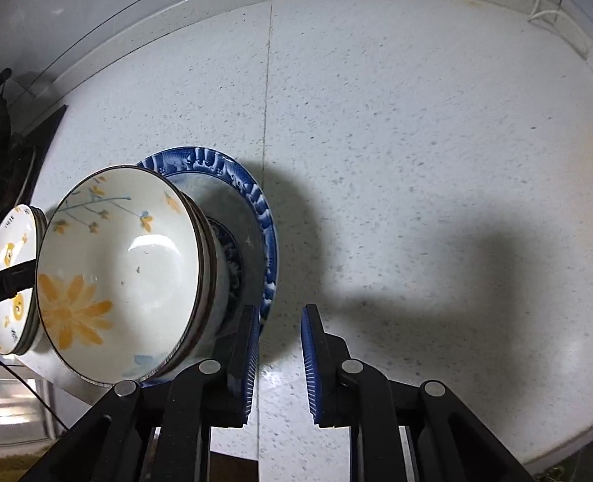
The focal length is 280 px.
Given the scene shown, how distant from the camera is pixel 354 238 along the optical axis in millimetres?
196

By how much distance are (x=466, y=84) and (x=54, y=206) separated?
542mm

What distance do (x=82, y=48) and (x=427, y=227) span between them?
1.964 feet

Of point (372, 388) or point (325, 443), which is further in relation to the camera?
point (325, 443)

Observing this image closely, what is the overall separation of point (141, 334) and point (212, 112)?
22.3 cm

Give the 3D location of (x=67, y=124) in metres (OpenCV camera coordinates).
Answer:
(-0.402, -0.212, 0.330)

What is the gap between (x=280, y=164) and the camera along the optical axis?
0.223 meters

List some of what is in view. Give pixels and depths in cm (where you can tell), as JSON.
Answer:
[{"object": "bowls", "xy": [120, 273], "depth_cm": 16.2}, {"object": "bear plate", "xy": [9, 236]}, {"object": "blue plate", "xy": [260, 206]}]

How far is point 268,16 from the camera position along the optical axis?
301 millimetres

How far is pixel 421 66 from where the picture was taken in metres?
0.235

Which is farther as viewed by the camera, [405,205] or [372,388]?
[405,205]

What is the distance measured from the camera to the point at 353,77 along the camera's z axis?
0.791 feet

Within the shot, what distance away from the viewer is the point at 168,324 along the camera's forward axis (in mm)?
152

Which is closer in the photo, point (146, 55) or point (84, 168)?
point (84, 168)

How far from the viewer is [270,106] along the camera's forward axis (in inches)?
9.63

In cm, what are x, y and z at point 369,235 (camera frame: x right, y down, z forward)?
(5.3, -0.4, 19.5)

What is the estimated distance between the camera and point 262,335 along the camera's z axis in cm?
18.6

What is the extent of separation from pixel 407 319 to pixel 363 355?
0.126 ft
